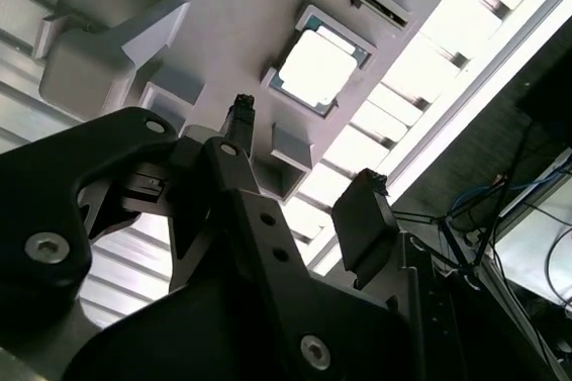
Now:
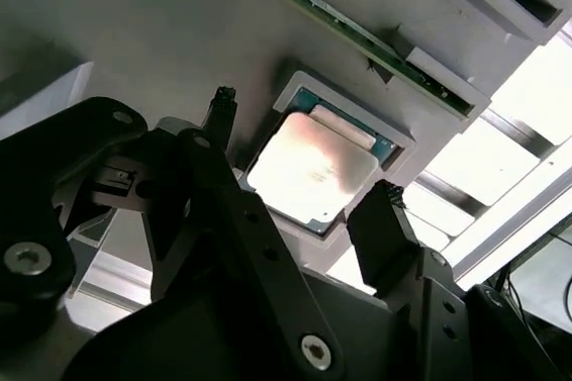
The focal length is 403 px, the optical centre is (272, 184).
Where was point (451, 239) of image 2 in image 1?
[408, 128]
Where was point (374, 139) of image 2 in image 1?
[354, 48]
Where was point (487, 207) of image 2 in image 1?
[430, 104]
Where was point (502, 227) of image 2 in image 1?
[441, 119]
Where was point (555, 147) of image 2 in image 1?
[468, 60]
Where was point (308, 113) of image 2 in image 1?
[315, 31]
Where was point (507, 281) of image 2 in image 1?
[491, 248]
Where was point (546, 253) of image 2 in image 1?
[527, 224]
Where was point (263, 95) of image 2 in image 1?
[288, 23]
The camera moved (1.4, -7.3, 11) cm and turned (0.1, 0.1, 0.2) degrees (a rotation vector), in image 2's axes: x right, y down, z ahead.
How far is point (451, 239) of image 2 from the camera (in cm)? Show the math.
In image 1: (408, 128)
Lens distortion: small
Corrected for the turn = (408, 128) rotated by (-0.1, -0.1, -0.2) degrees = (407, 128)
Parallax in y = 128 - 239 = -111 px
Pixels from centre = 128 - 184 = -56 px
Depth = (focal length * move down - pixels from centre * move ahead) / parallax = (403 * (-7.3) - (-56) * 11) / (-111) = (-2941.9 - (-616)) / (-111) = -2325.9 / (-111) = 21.0 cm
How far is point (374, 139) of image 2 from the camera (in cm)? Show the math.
In image 1: (354, 48)
Lens distortion: small
Corrected for the turn = (354, 48) rotated by (-0.1, -0.1, -0.2) degrees = (353, 49)
Parallax in y = 49 - 139 = -90 px
Pixels from centre = 49 - 184 = -135 px
Depth = (focal length * move down - pixels from centre * move ahead) / parallax = (403 * (-7.3) - (-135) * 11) / (-90) = (-2941.9 - (-1485)) / (-90) = -1456.9 / (-90) = 16.2 cm
